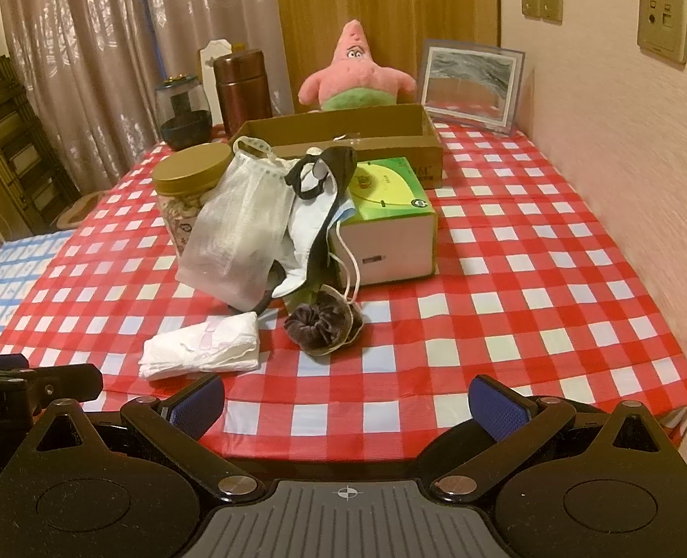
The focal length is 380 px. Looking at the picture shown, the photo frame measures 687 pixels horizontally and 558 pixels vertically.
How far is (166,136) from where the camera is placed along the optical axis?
743mm

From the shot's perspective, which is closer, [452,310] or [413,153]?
[452,310]

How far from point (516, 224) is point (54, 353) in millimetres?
591

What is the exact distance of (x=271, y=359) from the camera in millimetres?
318

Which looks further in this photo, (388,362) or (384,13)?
(384,13)

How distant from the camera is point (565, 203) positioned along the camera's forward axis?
0.46 m

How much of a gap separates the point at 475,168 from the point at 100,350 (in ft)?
1.90

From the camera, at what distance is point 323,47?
0.74 meters

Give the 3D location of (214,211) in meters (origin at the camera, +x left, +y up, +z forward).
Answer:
(0.127, 0.067, 0.348)

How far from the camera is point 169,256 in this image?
0.46 metres

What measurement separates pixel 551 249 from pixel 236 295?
1.156 feet

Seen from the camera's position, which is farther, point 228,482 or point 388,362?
point 388,362

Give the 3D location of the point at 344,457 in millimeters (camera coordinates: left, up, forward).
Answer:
(0, -126, 244)

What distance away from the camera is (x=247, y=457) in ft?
0.82

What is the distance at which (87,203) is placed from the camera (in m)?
1.87

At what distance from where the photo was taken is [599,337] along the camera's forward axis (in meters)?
0.29

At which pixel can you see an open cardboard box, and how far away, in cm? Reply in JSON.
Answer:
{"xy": [348, 136], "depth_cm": 67.2}

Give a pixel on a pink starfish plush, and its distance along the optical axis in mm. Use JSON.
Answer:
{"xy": [356, 76], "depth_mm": 656}

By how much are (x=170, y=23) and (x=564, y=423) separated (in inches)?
77.35
